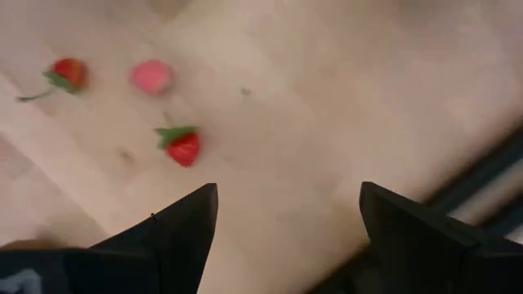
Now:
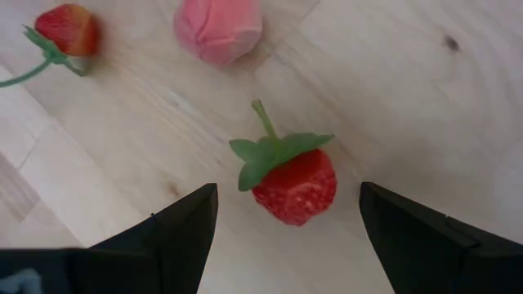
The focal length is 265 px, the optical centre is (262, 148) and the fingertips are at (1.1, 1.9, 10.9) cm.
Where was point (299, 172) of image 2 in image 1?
[184, 141]
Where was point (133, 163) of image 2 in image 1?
[102, 142]
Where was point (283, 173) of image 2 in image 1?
[178, 141]
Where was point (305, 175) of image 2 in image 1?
[186, 142]
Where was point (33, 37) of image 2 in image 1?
[49, 74]
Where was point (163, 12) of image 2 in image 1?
[120, 66]
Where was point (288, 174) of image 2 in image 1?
[179, 141]
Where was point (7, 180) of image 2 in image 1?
[6, 152]
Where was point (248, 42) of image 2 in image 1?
[163, 87]
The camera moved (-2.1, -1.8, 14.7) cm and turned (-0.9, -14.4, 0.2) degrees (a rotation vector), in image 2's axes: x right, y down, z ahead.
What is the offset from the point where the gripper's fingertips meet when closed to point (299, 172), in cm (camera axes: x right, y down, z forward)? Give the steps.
Match in image 1: (184, 141)
Lens distortion: small
Corrected for the turn = (184, 141) rotated by (0.9, 14.4, -0.2) degrees = (253, 137)
Disparity in x = 253 − 299 = -46 px
Pixels from centre = 253 − 262 = -9 px
Depth = (focal length × move right − pixels from centre × move ahead) ÷ disparity = (265 × (-2.1) − (-9) × 14.7) ÷ (-46) = (-556.5 − (-132.3)) ÷ (-46) = -424.2 ÷ (-46) = 9.2 cm
Right of the camera = (x − centre x) × depth ÷ focal length = (299 − 262) × 9.2 ÷ 265 = 1.3 cm
Down from the camera = (y − centre y) × depth ÷ focal length = (172 − 148) × 9.2 ÷ 265 = 0.8 cm
Offset = (right, down, depth) − fingertips = (1.3, 0.8, 9.2) − (1.1, 1.9, 10.9) = (0.2, -1.1, -1.7) cm
Is that point where the fingertips would close? maybe
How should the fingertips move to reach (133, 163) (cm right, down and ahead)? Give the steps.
Match in image 1: (102, 142)
Lens distortion: small
Corrected for the turn = (102, 142) rotated by (0.9, 14.4, -0.2) degrees = (182, 139)
Disparity in x = 182 − 133 = 49 px
Pixels from centre = 182 − 262 = -80 px
Depth = (focal length × move right − pixels from centre × move ahead) ÷ disparity = (265 × (-2.1) − (-80) × 14.7) ÷ 49 = (-556.5 − (-1176)) ÷ 49 = 619.5 ÷ 49 = 12.6 cm
Right of the camera = (x − centre x) × depth ÷ focal length = (133 − 262) × 12.6 ÷ 265 = -6.1 cm
Down from the camera = (y − centre y) × depth ÷ focal length = (163 − 148) × 12.6 ÷ 265 = 0.7 cm
Offset = (right, down, depth) − fingertips = (-6.1, 0.7, 12.6) − (1.1, 1.9, 10.9) = (-7.2, -1.2, 1.7) cm
Is that point where the fingertips would close? no
